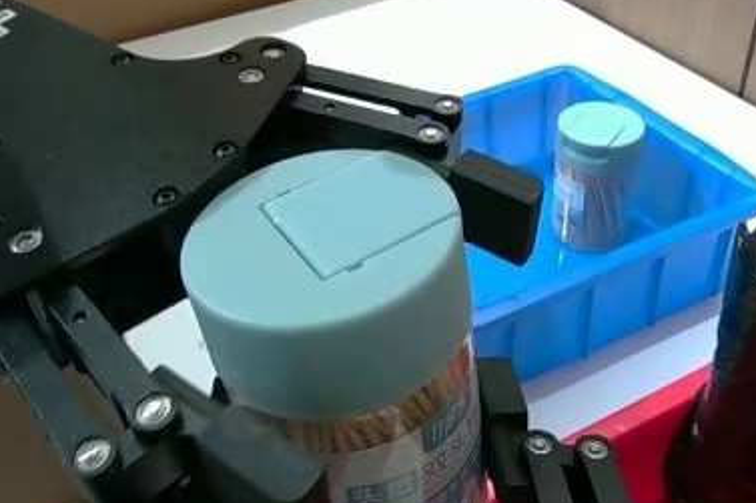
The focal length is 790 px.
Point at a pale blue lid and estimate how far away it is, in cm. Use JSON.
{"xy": [325, 265], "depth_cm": 12.5}
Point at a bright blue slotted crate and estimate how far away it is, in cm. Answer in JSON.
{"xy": [548, 311], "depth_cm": 38.4}
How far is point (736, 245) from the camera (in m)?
0.264
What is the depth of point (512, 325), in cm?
37.7
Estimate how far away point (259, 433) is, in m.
0.118
